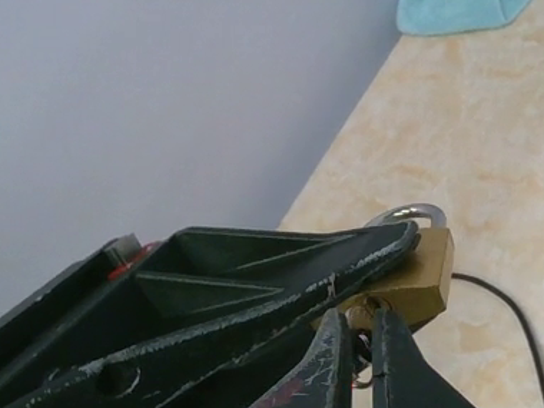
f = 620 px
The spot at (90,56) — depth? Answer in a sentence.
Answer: The spot at (90,56) has a depth from the camera of 670 mm.
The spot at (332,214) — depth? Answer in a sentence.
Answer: The spot at (332,214) has a depth from the camera of 722 mm.
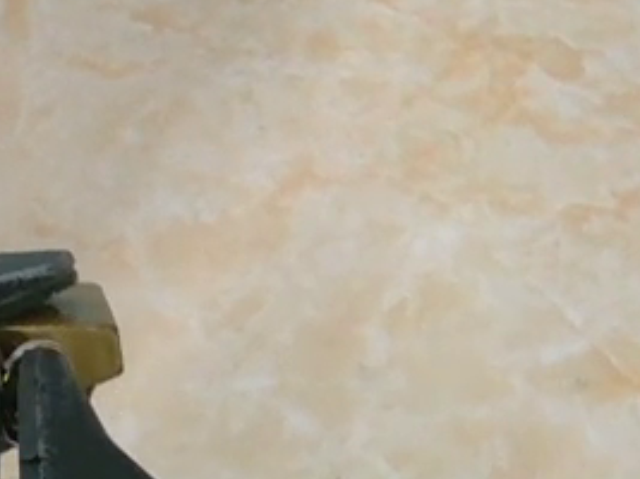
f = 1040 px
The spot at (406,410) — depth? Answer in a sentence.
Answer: The spot at (406,410) has a depth from the camera of 536 mm.
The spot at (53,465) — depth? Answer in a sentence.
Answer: The spot at (53,465) has a depth from the camera of 96 mm.
